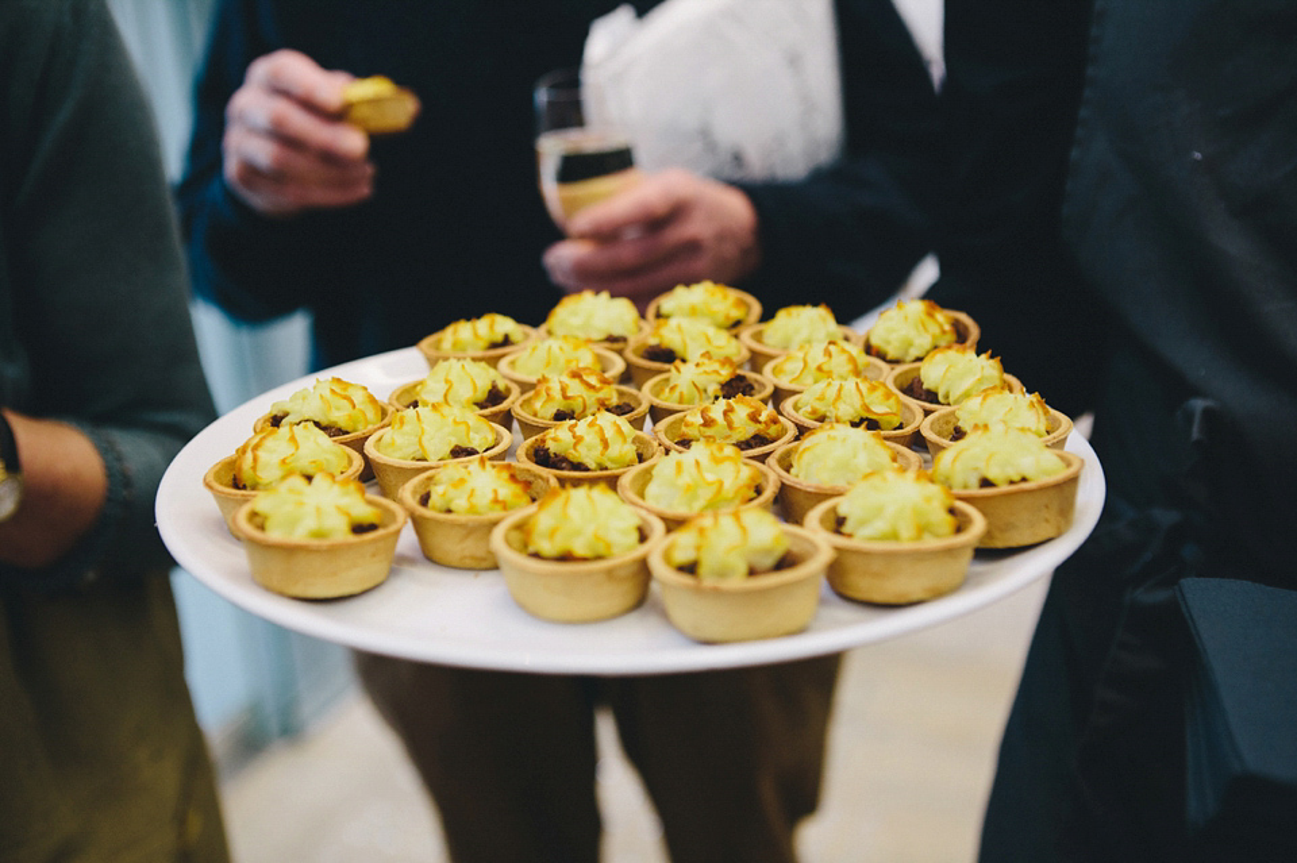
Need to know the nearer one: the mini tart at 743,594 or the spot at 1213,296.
The mini tart at 743,594 is in front.
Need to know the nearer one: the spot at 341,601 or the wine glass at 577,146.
The spot at 341,601 is in front.
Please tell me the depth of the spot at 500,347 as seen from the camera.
Looks like 0.67 m.
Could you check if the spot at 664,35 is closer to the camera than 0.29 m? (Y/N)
N
